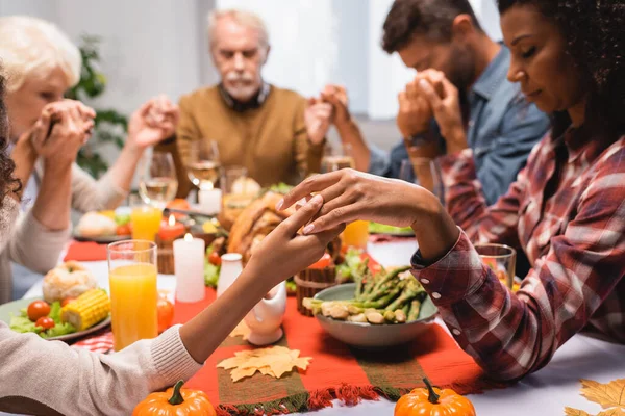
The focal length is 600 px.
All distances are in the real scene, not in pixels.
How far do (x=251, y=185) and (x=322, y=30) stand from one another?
7.80 feet

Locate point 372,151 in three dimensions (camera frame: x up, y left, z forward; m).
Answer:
(0.30, -0.31, 3.12)

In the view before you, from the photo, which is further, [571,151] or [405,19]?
[405,19]

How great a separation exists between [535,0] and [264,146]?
95.5 inches

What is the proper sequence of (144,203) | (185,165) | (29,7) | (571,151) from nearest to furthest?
(571,151), (144,203), (185,165), (29,7)

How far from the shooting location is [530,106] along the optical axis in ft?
7.28

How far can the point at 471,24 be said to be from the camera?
2480 millimetres

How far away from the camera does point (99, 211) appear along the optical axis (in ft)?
8.11

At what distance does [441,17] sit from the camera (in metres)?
2.45

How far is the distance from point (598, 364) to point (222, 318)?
71 cm

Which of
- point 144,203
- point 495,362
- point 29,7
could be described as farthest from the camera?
point 29,7

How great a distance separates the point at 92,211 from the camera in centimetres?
239

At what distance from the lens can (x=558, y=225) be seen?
127 centimetres

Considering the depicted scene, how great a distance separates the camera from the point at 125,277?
3.97 ft

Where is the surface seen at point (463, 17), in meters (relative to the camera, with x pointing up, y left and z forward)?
(0.78, -0.61, 2.45)

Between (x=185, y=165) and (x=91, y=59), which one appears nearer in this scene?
(x=185, y=165)

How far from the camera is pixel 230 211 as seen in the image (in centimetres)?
180

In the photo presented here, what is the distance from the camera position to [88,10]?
457 centimetres

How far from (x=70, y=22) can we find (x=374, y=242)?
3.63 meters

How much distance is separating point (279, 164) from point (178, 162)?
78cm

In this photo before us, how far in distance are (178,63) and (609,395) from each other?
4.30 meters

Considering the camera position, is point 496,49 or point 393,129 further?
point 393,129

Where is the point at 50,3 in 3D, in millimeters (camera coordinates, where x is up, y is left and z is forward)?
(1543, 1975, 4520)
